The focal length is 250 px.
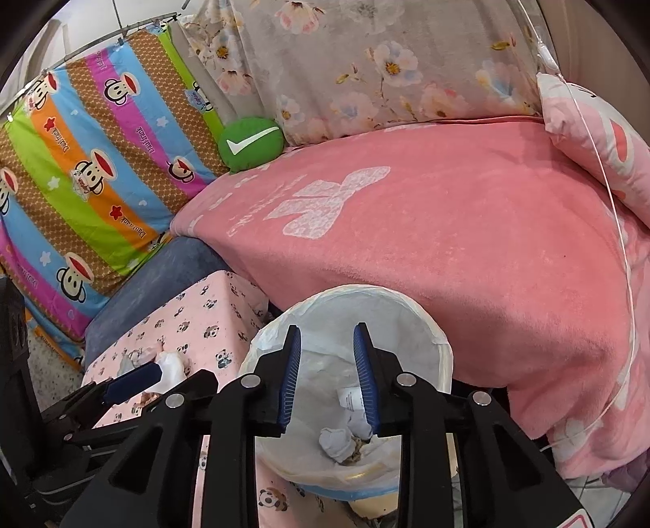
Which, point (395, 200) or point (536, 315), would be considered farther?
point (395, 200)

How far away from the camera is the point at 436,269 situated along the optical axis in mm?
272

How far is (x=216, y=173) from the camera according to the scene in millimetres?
1174

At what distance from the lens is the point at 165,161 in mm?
930

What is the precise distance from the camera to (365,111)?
0.806 m

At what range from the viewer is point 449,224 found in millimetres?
313

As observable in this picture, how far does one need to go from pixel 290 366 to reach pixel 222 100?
143.1 centimetres

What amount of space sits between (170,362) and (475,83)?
98.9cm

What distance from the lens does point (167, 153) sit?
0.925 meters

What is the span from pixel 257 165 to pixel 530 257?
1.216 m

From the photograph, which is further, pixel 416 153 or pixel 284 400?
pixel 416 153

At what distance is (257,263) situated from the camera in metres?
0.536

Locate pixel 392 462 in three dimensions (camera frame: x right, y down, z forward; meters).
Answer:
(0.054, 0.154, 0.158)

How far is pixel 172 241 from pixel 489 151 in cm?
123.8

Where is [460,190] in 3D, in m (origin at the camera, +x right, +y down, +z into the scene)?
(0.220, -0.136, 0.355)

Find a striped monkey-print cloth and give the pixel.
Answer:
(81, 162)

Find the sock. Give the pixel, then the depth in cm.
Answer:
(334,442), 33.2 cm

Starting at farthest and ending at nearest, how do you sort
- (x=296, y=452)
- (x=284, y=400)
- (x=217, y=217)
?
(x=217, y=217) > (x=296, y=452) > (x=284, y=400)

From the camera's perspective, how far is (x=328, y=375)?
1.360 feet
